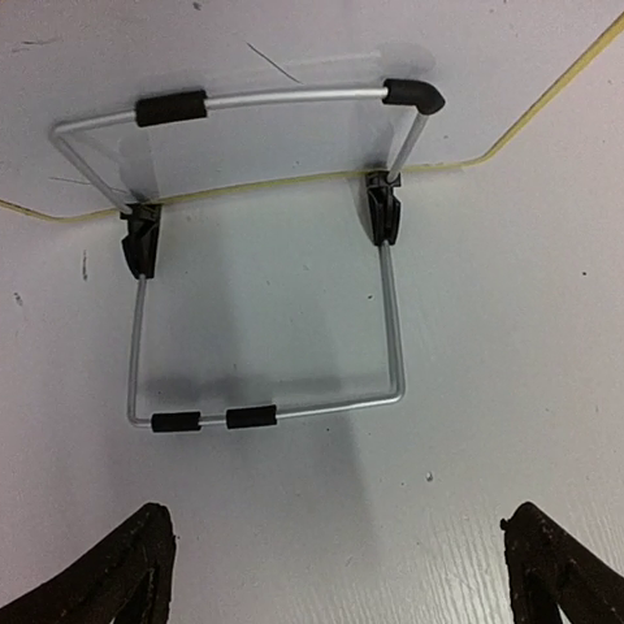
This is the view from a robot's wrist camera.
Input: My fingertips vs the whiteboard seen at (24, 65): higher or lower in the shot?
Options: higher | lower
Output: lower
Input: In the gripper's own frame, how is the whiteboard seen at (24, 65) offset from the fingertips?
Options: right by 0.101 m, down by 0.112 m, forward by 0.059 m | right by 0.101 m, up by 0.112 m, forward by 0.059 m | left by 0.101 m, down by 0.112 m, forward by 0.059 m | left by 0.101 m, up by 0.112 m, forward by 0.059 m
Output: left by 0.101 m, up by 0.112 m, forward by 0.059 m
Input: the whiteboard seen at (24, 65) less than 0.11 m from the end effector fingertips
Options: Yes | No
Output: No
